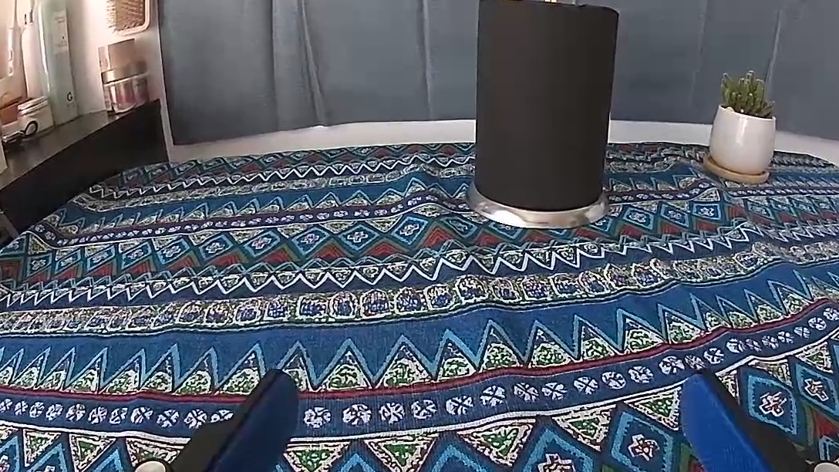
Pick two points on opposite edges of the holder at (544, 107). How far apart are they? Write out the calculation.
Actual size ≈ 9.8 cm
Opposite edges: (476, 110), (608, 118)
Size in the image = √((608 − 476)² + (118 − 110)²) = 132 px
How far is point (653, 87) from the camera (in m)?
0.643
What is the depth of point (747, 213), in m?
0.396
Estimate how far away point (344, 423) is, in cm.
17.8
